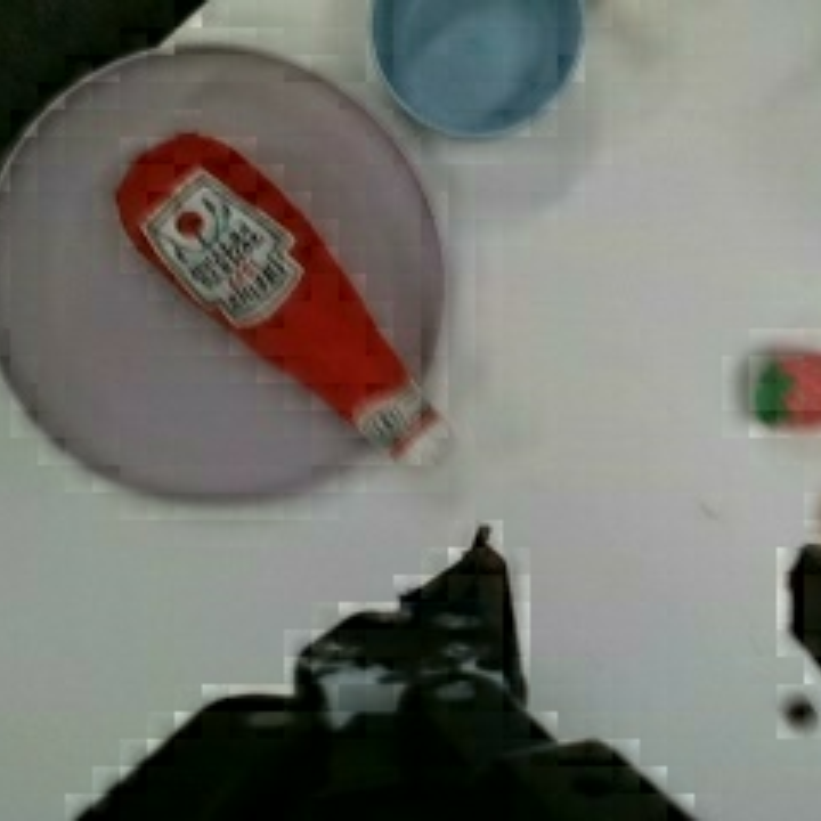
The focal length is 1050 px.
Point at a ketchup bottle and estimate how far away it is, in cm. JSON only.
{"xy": [268, 292], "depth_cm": 52.4}
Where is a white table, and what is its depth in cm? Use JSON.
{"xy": [224, 579], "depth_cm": 57.9}
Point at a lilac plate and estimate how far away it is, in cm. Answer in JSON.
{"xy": [70, 360], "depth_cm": 55.5}
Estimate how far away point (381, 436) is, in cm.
54.5
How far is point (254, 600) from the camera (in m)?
0.581
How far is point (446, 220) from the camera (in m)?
0.575
